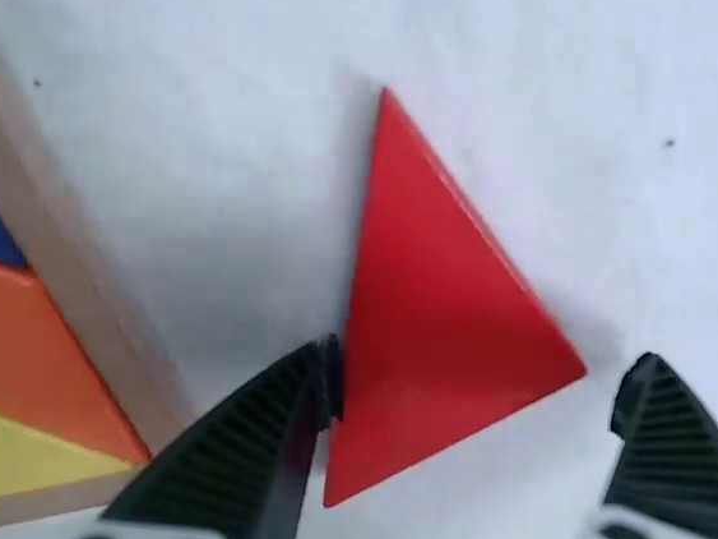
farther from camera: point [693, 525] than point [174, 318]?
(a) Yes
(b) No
(b) No
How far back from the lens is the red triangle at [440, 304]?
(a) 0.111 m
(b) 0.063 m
(a) 0.111 m
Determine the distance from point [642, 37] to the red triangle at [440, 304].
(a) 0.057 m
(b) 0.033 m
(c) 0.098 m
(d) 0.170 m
(a) 0.057 m
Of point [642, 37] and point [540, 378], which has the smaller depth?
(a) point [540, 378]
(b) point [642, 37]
(b) point [642, 37]
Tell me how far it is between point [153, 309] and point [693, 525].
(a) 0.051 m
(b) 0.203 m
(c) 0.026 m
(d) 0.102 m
(d) 0.102 m
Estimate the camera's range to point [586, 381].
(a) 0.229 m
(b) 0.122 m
(b) 0.122 m
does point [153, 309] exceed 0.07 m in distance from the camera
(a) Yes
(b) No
(a) Yes
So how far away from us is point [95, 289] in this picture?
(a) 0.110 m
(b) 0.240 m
(a) 0.110 m
